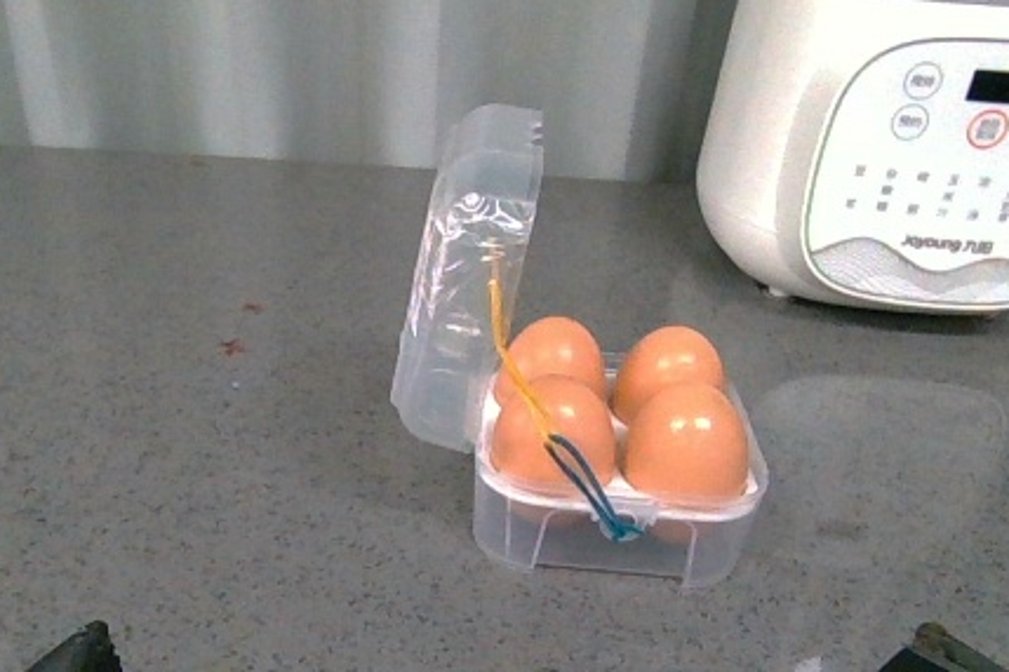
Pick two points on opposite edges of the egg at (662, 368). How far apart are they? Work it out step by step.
True span ≈ 3.8 cm
Opposite edges: (614, 387), (713, 349)
Apparent span = sqrt((713 - 614)^2 + (387 - 349)^2) = 106 px
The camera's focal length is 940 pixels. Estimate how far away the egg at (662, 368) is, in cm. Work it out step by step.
Depth = focal length * true span / apparent span = 940 * 3.8 / 106 = 33.7 cm
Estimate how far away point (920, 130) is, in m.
0.45
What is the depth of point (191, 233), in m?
0.60
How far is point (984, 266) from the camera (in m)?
0.48
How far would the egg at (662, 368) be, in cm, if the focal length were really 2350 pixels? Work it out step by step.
Depth = focal length * true span / apparent span = 2350 * 3.8 / 106 = 84.2 cm
